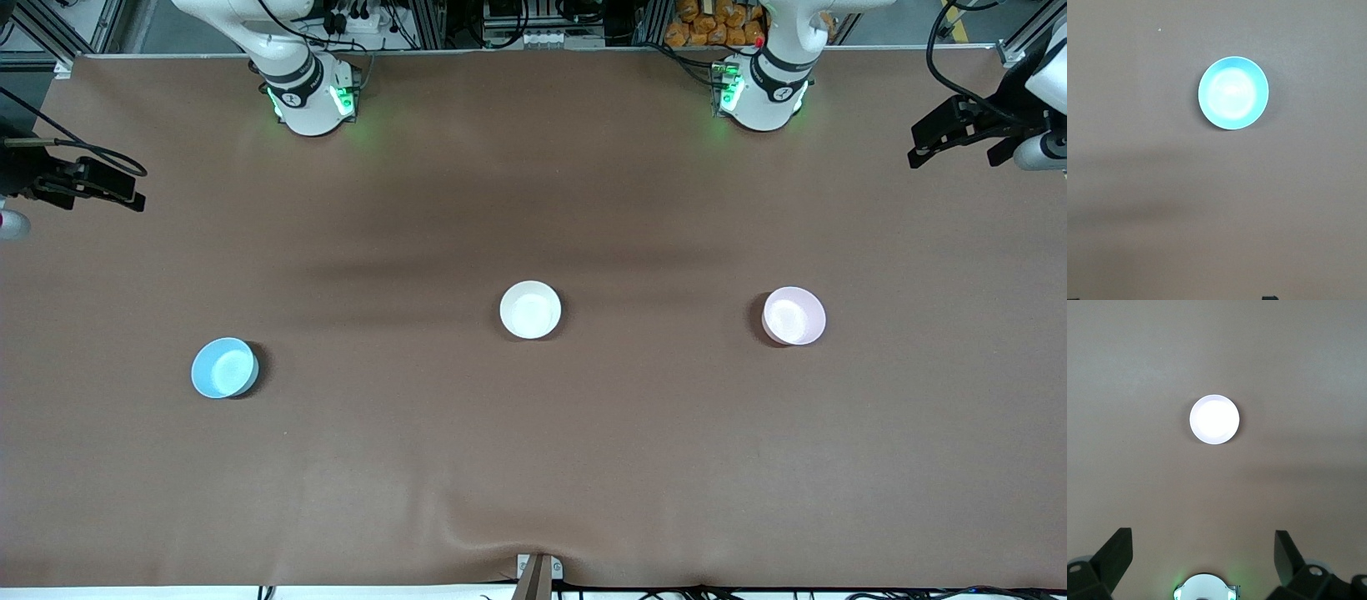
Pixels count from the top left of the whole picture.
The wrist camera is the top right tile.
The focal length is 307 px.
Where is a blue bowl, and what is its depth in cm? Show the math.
Location: (1234, 91)
Endpoints: (1233, 57), (1233, 130)
Apparent size = 130 − 57 = 73 px
Real size ≈ 12.4 cm
Depth = focal length × real size / apparent size = 307 × 12.4 / 73 = 52.1 cm
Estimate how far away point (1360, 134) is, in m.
0.567
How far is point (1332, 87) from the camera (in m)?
0.548
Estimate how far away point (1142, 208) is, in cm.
62.1
